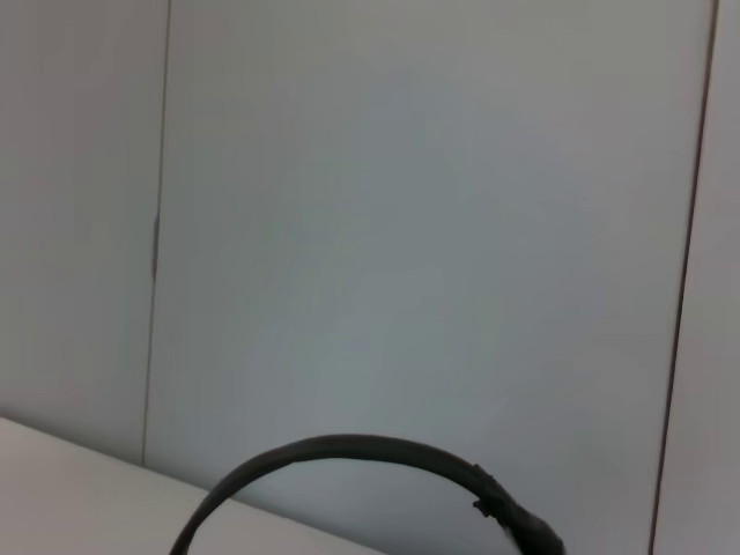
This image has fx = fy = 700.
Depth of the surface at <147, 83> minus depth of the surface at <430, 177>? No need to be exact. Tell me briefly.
About 12 cm.

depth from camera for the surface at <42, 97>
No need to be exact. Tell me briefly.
I'd say 63 cm.

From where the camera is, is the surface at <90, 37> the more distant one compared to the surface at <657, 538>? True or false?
True

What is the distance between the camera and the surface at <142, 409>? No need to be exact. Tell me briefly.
58 cm from the camera.

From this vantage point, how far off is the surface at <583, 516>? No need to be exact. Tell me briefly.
That's 41 cm.

